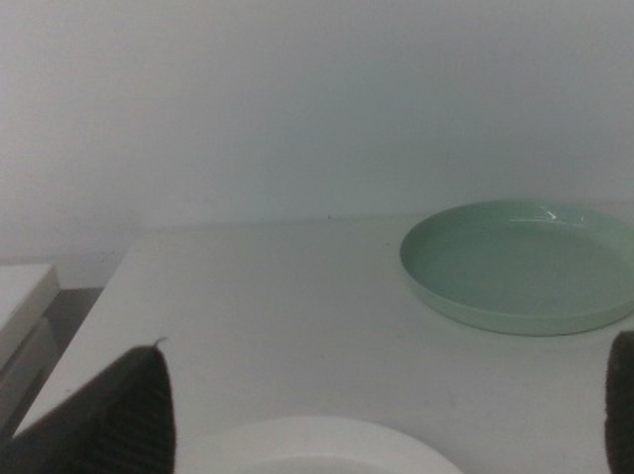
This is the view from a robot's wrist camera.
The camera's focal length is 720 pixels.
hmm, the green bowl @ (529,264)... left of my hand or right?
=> right
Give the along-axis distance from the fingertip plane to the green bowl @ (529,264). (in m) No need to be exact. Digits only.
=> 0.39
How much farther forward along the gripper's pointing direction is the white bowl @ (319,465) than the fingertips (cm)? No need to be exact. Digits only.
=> 19
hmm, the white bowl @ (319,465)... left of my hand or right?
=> left
